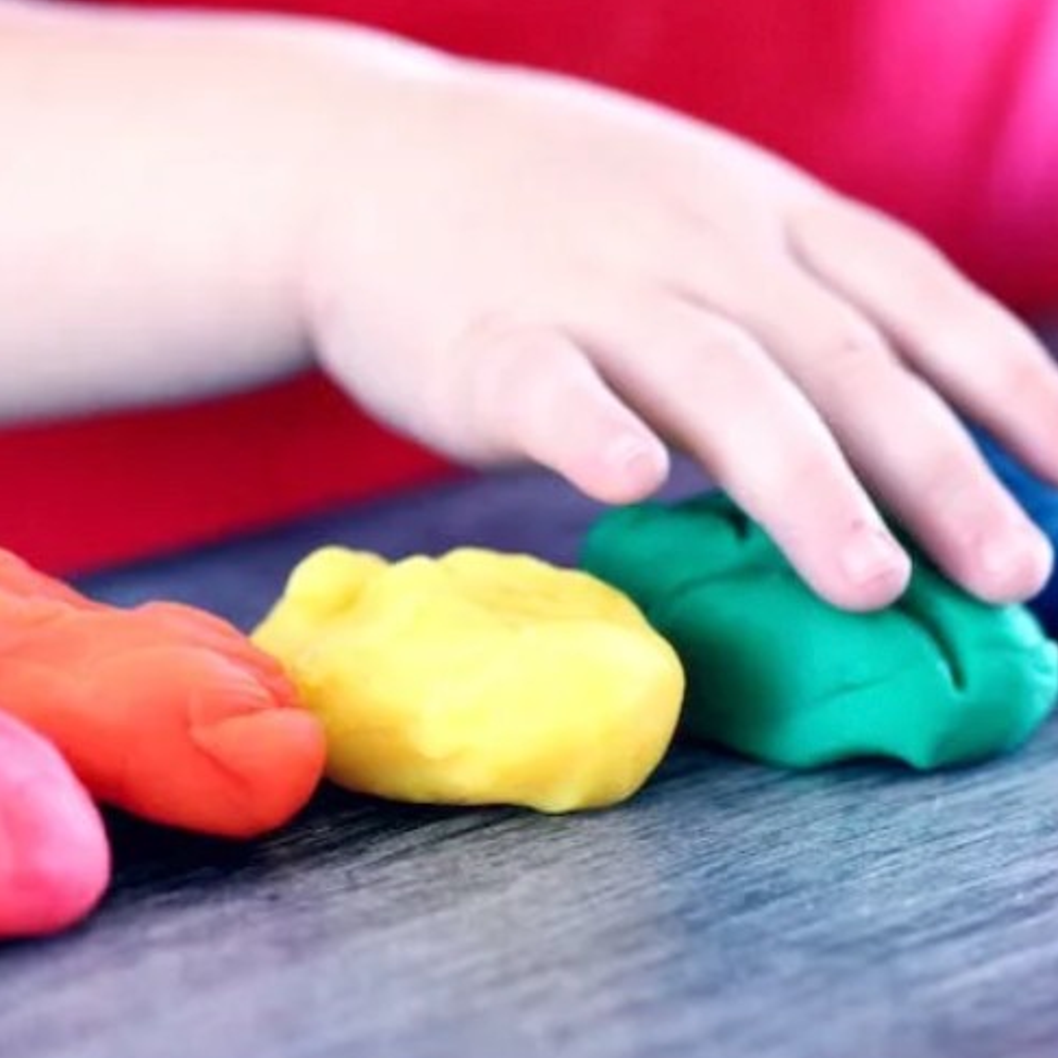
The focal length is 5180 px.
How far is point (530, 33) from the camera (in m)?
0.94
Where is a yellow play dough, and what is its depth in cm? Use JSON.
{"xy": [480, 680], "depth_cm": 68.6}
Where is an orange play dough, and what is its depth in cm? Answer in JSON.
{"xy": [116, 693], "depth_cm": 67.7}
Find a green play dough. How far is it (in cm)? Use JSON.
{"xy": [823, 651], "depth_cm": 70.9}
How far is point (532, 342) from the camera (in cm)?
73.5
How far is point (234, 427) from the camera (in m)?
0.94
